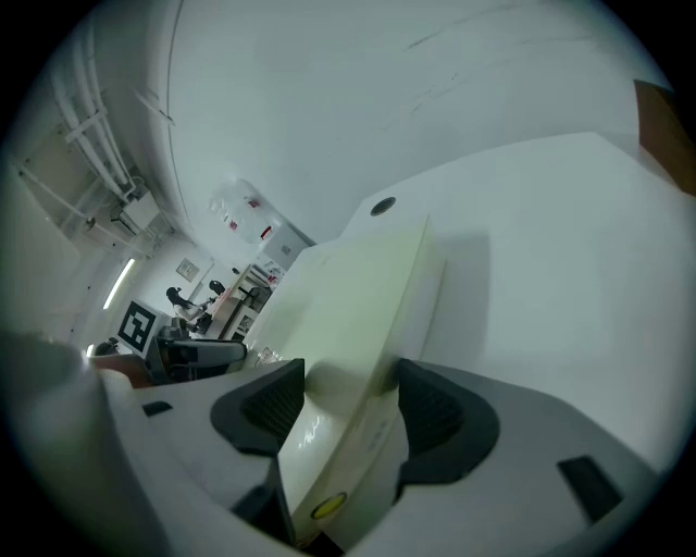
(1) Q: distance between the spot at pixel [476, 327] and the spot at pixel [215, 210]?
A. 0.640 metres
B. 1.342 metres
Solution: B
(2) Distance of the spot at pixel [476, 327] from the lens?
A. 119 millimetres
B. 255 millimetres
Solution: A
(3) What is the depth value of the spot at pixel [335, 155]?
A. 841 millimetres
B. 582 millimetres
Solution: B
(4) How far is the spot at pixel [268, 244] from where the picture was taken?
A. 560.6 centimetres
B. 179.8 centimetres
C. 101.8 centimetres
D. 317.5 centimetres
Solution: C
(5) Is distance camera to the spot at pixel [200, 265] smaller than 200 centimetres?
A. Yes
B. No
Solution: B
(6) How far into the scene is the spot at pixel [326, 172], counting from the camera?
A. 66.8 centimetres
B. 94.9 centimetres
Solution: A
